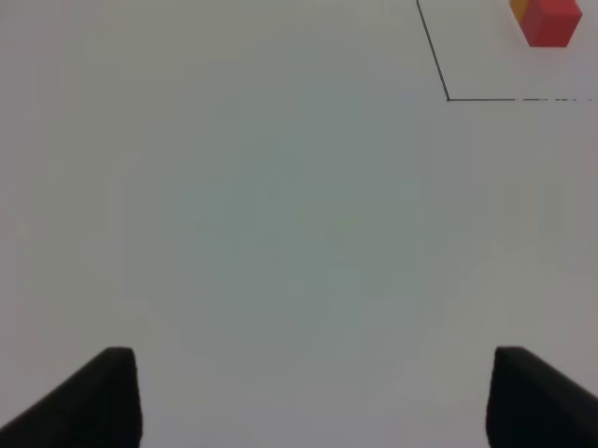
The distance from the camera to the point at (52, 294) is 38.2 cm.
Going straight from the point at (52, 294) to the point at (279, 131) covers 22.2 cm.
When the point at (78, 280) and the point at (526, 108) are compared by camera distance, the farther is the point at (526, 108).
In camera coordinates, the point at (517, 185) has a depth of 46.6 cm.
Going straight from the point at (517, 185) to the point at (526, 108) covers 9.9 cm.
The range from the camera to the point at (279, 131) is 48.9 cm.
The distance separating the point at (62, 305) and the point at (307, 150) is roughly 22.4 cm.
